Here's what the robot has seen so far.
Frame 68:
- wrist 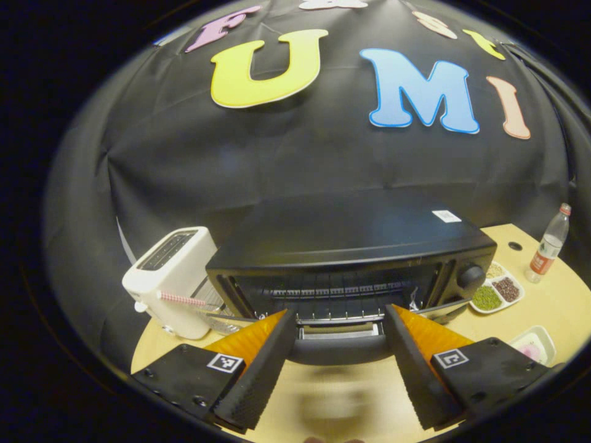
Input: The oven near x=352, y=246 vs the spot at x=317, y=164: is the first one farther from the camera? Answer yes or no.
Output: no
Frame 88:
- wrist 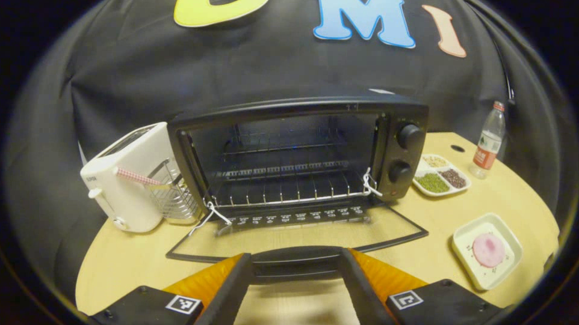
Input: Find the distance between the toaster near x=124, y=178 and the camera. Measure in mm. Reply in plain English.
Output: The camera is 227 mm from the toaster near x=124, y=178.
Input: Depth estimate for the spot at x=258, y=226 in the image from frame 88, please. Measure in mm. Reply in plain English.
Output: It's about 294 mm away.
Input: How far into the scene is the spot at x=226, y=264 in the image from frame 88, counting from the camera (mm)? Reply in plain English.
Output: The camera is 116 mm from the spot at x=226, y=264 in the image from frame 88.
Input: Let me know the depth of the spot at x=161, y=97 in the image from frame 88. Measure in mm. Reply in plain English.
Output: Close to 473 mm.
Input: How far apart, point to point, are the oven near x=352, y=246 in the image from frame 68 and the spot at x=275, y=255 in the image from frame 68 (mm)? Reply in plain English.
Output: 81 mm
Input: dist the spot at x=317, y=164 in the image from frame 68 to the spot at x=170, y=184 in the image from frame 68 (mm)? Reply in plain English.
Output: roughly 465 mm
